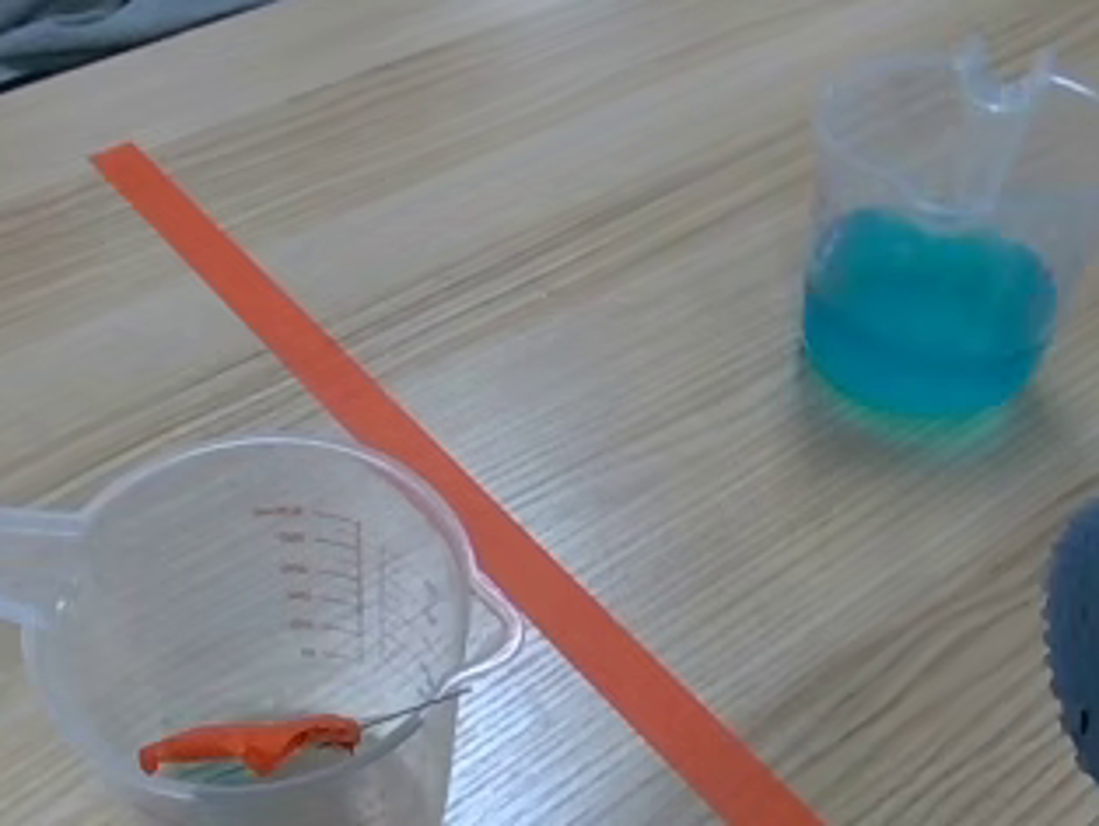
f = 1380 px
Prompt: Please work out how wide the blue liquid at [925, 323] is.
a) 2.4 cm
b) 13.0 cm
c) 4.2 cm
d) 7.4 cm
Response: d) 7.4 cm

